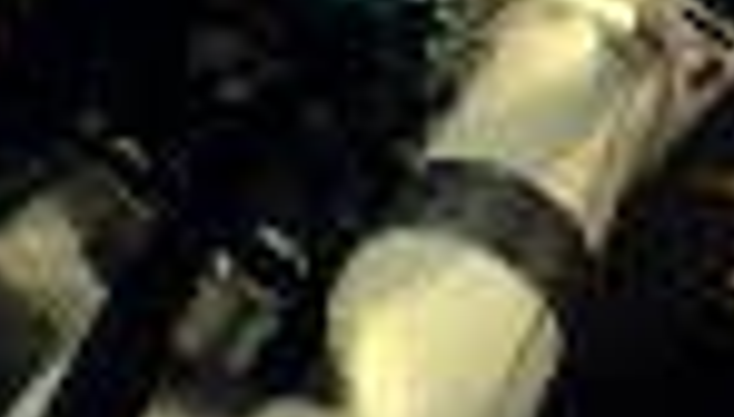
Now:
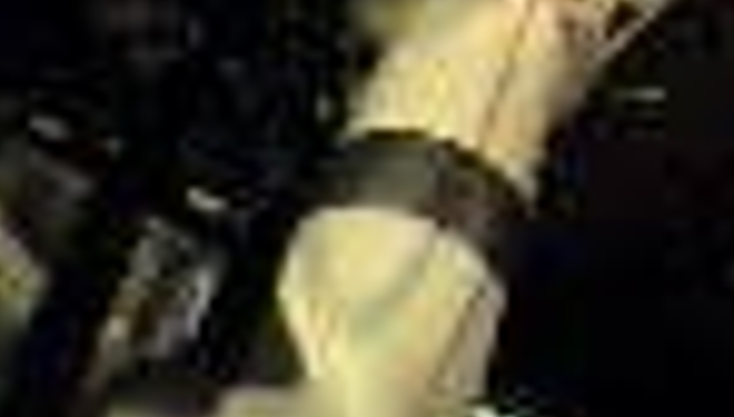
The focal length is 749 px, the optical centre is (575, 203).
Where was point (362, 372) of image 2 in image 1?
[407, 406]
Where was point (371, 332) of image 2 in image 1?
[422, 365]
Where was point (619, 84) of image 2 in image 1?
[702, 147]
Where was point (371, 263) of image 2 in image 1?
[430, 290]
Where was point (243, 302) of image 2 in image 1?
[300, 332]
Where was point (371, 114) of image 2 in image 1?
[446, 148]
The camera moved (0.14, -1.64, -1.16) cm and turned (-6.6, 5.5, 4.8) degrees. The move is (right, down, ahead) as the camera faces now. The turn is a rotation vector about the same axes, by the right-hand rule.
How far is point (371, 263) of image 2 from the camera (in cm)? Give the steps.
In image 1: (430, 290)
Lens distortion: small
Without the rotation = (430, 290) rotated by (6.6, -5.5, -4.8) degrees = (360, 219)
Parallax in y = 219 - 263 = -44 px
Pixels from centre = 219 - 203 = 16 px
Depth = (focal length · move down - pixels from centre · move ahead) / parallax = (749 · (-1.64) - 16 · (-1.16)) / (-44) = (-1228.36 - (-18.56)) / (-44) = -1209.8 / (-44) = 27.5 cm
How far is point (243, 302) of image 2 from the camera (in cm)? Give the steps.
In image 1: (300, 332)
Lens distortion: too large to triangulate
Depth by eye ≈ 64.6 cm
